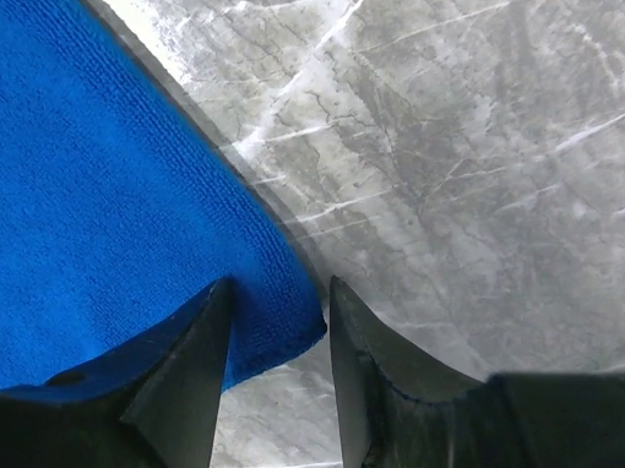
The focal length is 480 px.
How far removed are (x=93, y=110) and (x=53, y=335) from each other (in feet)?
0.285

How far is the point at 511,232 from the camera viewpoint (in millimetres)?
136

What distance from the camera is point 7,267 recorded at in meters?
0.162

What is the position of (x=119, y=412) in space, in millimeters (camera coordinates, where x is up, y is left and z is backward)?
(-23, 24, -60)

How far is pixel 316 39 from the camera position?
12.2cm

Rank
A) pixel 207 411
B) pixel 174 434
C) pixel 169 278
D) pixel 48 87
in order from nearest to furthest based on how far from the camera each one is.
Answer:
pixel 174 434
pixel 207 411
pixel 48 87
pixel 169 278

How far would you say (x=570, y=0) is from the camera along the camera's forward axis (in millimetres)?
112

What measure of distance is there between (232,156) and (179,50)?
3.1cm

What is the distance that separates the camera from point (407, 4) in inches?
4.58

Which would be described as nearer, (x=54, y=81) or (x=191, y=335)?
(x=191, y=335)

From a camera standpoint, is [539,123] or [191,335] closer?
[191,335]

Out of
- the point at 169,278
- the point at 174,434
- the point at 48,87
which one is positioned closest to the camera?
the point at 174,434

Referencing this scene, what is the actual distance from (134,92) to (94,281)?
0.217 feet

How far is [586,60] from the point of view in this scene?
117 millimetres

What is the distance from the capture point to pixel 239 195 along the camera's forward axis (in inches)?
5.50

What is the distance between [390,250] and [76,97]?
0.101 meters

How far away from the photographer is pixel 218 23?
124 mm

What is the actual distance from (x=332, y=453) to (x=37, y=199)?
0.448ft

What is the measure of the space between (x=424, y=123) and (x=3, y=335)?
16.7 centimetres

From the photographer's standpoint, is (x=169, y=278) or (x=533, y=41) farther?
(x=169, y=278)

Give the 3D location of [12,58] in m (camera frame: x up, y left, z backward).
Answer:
(0.050, 0.085, -0.132)

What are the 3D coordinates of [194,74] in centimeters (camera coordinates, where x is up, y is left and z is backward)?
(4.4, 3.2, -13.0)

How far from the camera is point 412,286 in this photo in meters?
0.147
